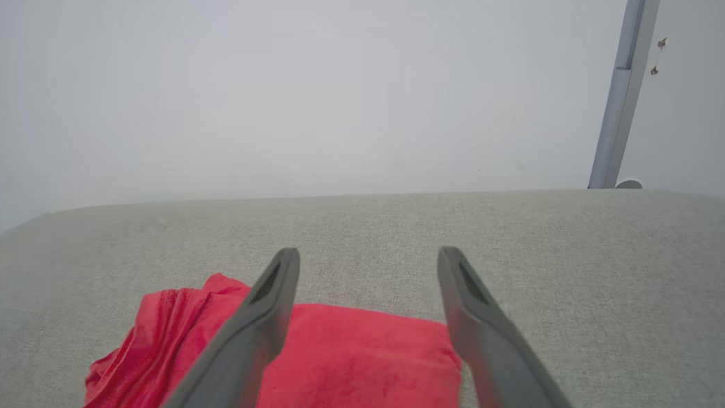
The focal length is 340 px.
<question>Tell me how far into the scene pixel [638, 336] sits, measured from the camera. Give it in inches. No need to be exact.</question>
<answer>9 in</answer>
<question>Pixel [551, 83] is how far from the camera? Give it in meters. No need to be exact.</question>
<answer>0.49 m</answer>
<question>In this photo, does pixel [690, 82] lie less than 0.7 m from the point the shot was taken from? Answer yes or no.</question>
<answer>yes</answer>
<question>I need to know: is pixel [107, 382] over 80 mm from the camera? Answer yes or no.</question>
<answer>yes</answer>
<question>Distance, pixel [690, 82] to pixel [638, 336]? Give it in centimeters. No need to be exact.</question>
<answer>45 cm</answer>
